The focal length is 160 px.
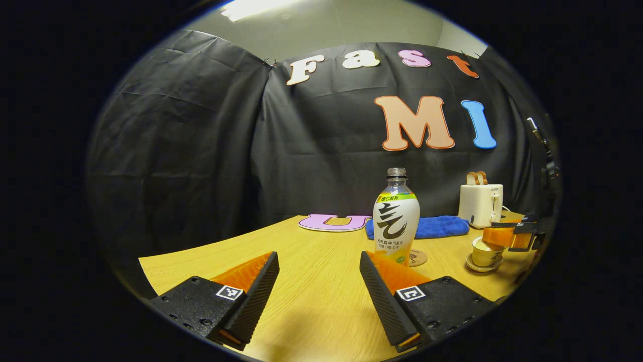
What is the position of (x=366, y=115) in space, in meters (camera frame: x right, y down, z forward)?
(0.230, -0.401, 0.746)

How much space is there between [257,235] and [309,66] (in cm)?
125.8

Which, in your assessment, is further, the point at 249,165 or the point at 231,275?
the point at 249,165

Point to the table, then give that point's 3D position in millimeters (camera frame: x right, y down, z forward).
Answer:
(321, 301), at (-1, 201, 179)

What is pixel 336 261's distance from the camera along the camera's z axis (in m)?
0.33

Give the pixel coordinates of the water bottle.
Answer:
[396,217]

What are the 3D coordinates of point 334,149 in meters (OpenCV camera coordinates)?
(0.065, -0.207, 0.846)

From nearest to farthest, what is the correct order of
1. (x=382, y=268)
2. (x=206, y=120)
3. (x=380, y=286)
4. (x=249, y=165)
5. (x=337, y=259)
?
(x=380, y=286)
(x=382, y=268)
(x=337, y=259)
(x=206, y=120)
(x=249, y=165)

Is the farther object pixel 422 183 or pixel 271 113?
pixel 271 113

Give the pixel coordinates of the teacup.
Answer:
[485,253]

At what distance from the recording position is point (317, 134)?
34.68 inches

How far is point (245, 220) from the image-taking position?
862 mm

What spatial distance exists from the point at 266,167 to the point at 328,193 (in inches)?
16.14

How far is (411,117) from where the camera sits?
0.64 metres

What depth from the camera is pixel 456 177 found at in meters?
0.59

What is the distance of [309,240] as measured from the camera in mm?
483

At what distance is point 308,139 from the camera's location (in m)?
0.90

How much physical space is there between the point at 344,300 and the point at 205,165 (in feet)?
2.75

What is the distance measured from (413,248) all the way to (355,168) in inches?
21.23

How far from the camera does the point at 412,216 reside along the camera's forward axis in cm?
16.3
